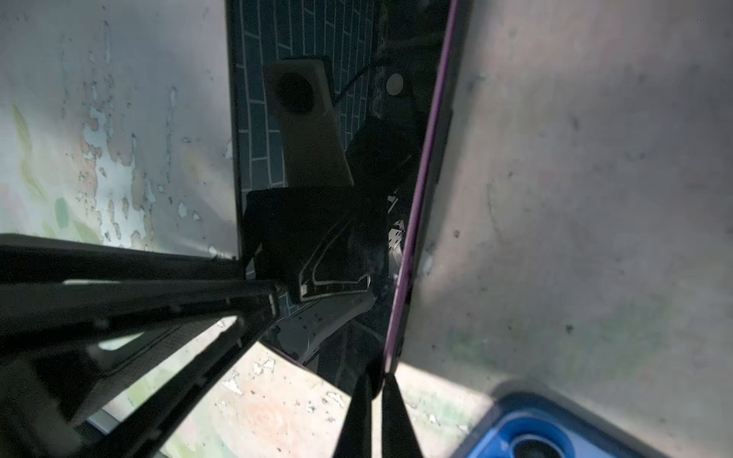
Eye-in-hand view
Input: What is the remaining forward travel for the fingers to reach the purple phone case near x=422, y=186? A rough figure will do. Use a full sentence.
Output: The purple phone case near x=422, y=186 lies ahead of the gripper tips, along the gripper axis, by 2 centimetres.
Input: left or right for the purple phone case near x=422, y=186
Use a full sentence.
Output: The side of the gripper that the purple phone case near x=422, y=186 is on is the right.
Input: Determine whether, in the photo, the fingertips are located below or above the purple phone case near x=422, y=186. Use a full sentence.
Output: In the photo, the fingertips are below the purple phone case near x=422, y=186.
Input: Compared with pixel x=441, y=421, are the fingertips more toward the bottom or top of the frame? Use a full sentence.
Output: The fingertips are closer to the top edge than pixel x=441, y=421.
